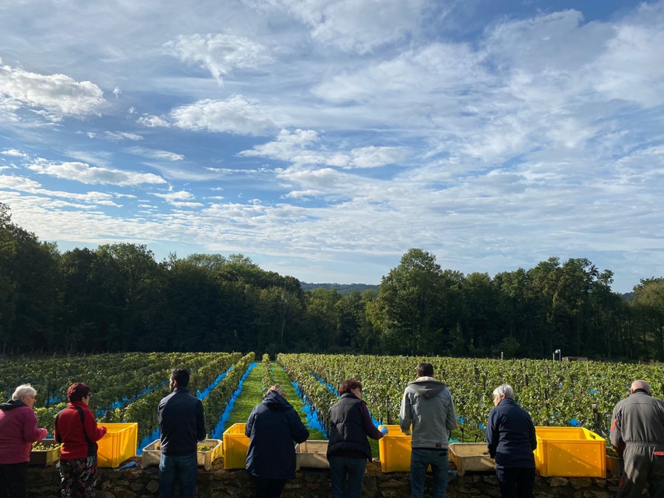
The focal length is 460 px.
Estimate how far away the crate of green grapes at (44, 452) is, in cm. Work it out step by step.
Edges: (30, 452), (59, 452)
Actual size ~ 29.2 cm
Apparent size = 59 - 30 = 29 px
Distance = focal length * actual size / apparent size = 460 * 29.2 / 29 = 463.2 cm
